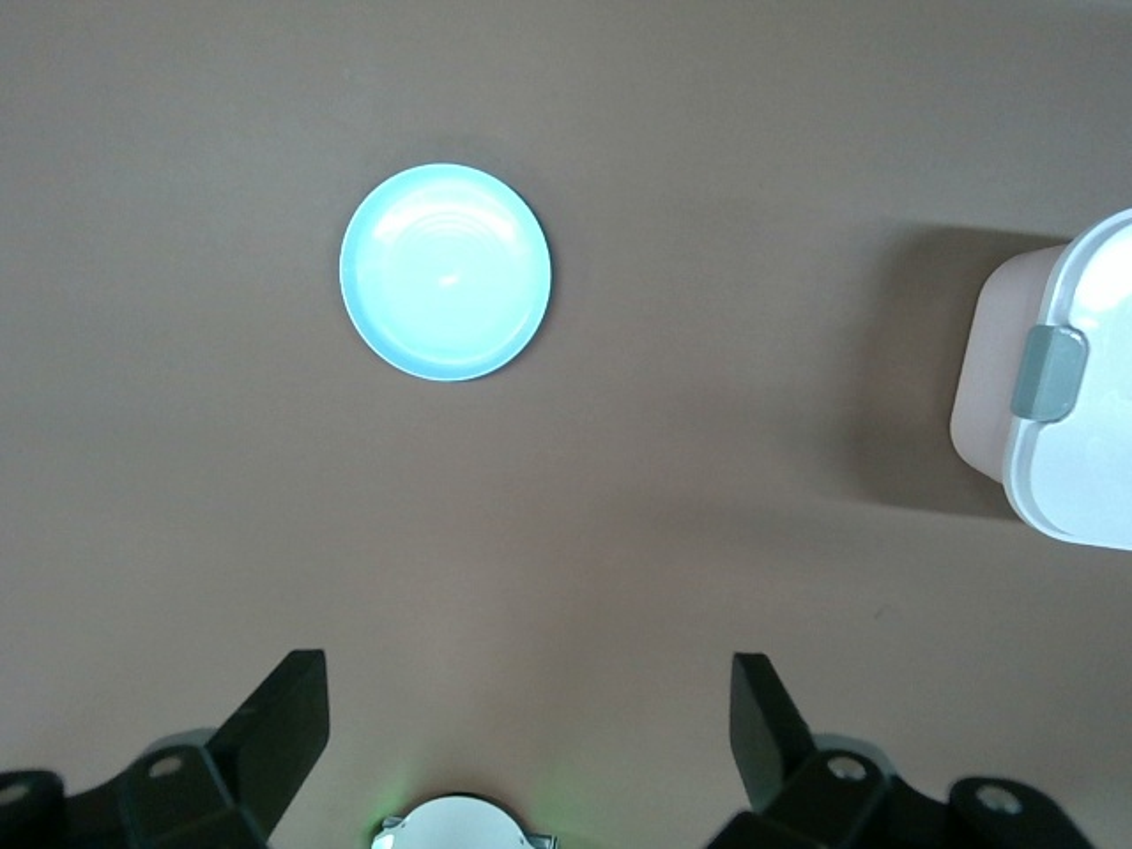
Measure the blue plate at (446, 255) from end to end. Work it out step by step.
Real span ~ 18.4 cm
Edge pixels: (445, 165), (445, 379)
Span in pixels = 379 - 165 = 214 px
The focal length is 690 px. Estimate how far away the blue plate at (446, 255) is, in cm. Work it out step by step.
Depth = focal length * real span / span in pixels = 690 * 18.4 / 214 = 59.3 cm
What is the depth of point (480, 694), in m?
0.700
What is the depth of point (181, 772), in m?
0.103
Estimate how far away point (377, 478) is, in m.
0.656
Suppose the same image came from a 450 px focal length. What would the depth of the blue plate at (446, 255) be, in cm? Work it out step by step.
Depth = focal length * real span / span in pixels = 450 * 18.4 / 214 = 38.7 cm
